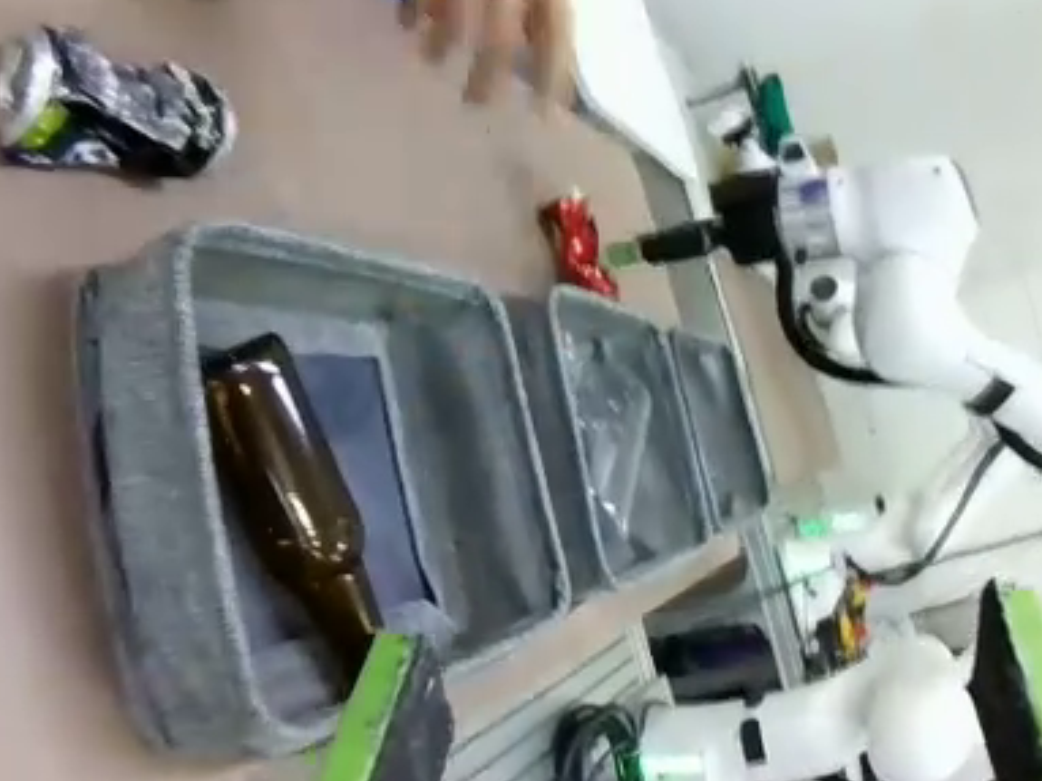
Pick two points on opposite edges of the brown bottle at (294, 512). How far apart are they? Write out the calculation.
True size: about 5.2 cm
Endpoints: (249, 532), (346, 490)
Apparent size = sqrt((346 - 249)^2 + (532 - 490)^2) = 106 px
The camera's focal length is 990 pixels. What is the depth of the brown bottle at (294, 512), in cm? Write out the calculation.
Depth = focal length * true size / apparent size = 990 * 5.2 / 106 = 48.6 cm
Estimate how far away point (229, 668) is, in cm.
35.2
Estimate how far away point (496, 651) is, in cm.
50.4
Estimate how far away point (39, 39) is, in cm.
37.8
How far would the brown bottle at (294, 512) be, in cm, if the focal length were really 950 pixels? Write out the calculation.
Depth = focal length * true size / apparent size = 950 * 5.2 / 106 = 46.6 cm
